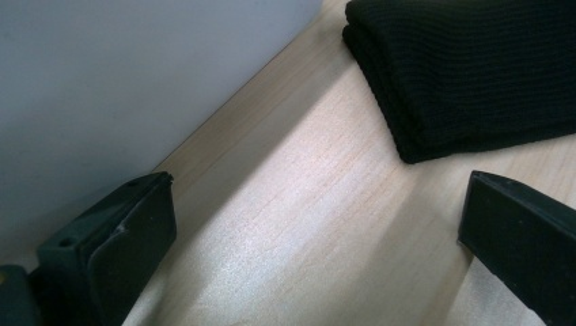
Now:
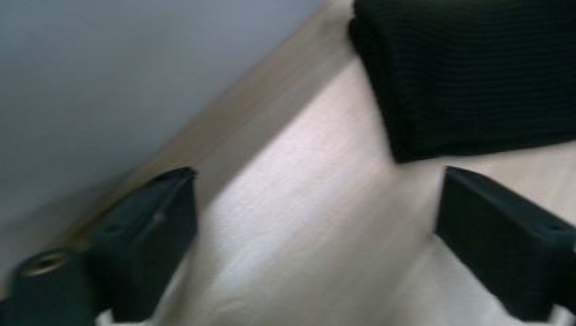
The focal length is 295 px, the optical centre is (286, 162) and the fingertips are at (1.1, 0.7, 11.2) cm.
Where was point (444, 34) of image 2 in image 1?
[444, 31]
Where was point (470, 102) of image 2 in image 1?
[477, 95]
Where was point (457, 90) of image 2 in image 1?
[462, 84]
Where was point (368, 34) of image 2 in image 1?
[364, 37]
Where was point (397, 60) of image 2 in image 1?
[396, 58]
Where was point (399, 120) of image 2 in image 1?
[405, 119]
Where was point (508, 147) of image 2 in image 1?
[523, 140]
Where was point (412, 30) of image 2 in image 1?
[409, 29]
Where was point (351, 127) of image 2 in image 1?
[354, 131]
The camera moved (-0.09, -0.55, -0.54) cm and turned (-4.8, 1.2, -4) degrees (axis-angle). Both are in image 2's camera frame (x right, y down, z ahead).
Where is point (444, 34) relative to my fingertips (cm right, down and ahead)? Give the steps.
Match in image 1: (444, 31)
Lens distortion: small
Corrected for the turn = (444, 31) rotated by (4.8, -1.2, 4) degrees = (452, 14)
Parallax in y = 14 - 34 = -20 px
Pixels from centre = 14 - 162 = -148 px
Depth = (focal length * move down - pixels from centre * move ahead) / parallax = (295 * (-0.55) - (-148) * (-0.54)) / (-20) = (-162.25 - 79.92) / (-20) = -242.17 / (-20) = 12.1 cm
Right of the camera = (x - centre x) * depth / focal length = (444 - 286) * 12.1 / 295 = 6.5 cm
Down from the camera = (y - centre y) * depth / focal length = (34 - 162) * 12.1 / 295 = -5.3 cm
Offset = (right, down, depth) - fingertips = (6.5, -5.3, 12.1) - (1.1, 0.7, 11.2) = (5.4, -6.0, 0.9) cm
Between the fingers? no
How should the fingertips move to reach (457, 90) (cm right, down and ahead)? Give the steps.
Match in image 1: (462, 84)
Lens distortion: small
Corrected for the turn = (462, 84) rotated by (4.8, -1.2, 4) degrees = (464, 71)
Parallax in y = 71 - 90 = -19 px
Pixels from centre = 71 - 162 = -91 px
Depth = (focal length * move down - pixels from centre * move ahead) / parallax = (295 * (-0.55) - (-91) * (-0.54)) / (-19) = (-162.25 - 49.14) / (-19) = -211.39 / (-19) = 11.1 cm
Right of the camera = (x - centre x) * depth / focal length = (457 - 286) * 11.1 / 295 = 6.4 cm
Down from the camera = (y - centre y) * depth / focal length = (90 - 162) * 11.1 / 295 = -2.7 cm
Offset = (right, down, depth) - fingertips = (6.4, -2.7, 11.1) - (1.1, 0.7, 11.2) = (5.3, -3.4, -0.1) cm
Between the fingers? no
